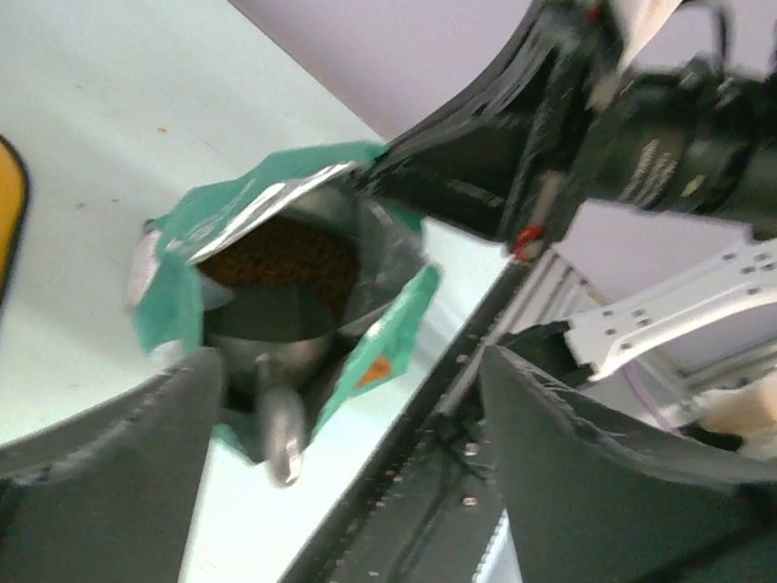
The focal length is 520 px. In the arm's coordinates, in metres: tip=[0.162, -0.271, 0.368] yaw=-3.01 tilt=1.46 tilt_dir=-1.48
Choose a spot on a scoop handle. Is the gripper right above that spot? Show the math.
Scoop handle: pixel (277, 400)
Going straight down, the gripper lands at: (289, 426)
Offset right in the picture ≈ -0.005 m
Offset up in the picture ≈ 0.012 m
Picture right, in the arm's axes = (cos(yaw), sin(yaw)) = (cos(-3.01), sin(-3.01)) = (-0.991, -0.131)
Picture up, in the arm's axes = (-sin(yaw), cos(yaw)) = (0.131, -0.991)
Move = offset right * picture right + offset up * picture up = -0.005 * (-0.991, -0.131) + 0.012 * (0.131, -0.991) = (0.007, -0.011) m
Target = tip + move = (0.162, -0.271) + (0.007, -0.011) = (0.169, -0.282) m
Length of the move = sqrt(0.007^2 + (-0.011)^2) = 0.013 m
Lined up (within 0.02 m)? 0.013 < 0.02, so yes
